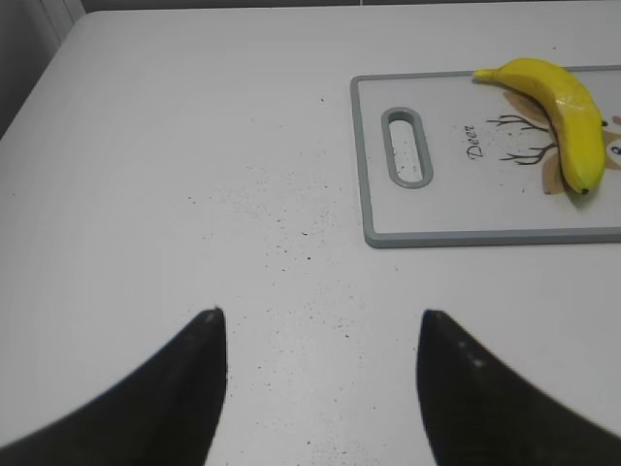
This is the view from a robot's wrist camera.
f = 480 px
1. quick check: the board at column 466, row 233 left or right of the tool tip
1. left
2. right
2
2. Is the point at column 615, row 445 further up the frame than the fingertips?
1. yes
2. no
2
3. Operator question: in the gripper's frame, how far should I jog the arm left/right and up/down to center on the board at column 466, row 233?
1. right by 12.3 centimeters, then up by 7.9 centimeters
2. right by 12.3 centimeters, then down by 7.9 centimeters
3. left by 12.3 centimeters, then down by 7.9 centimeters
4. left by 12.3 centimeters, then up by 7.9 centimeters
2
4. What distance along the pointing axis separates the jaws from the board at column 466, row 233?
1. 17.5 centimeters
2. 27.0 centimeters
2
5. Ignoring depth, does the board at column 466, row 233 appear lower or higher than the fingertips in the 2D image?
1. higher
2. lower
1
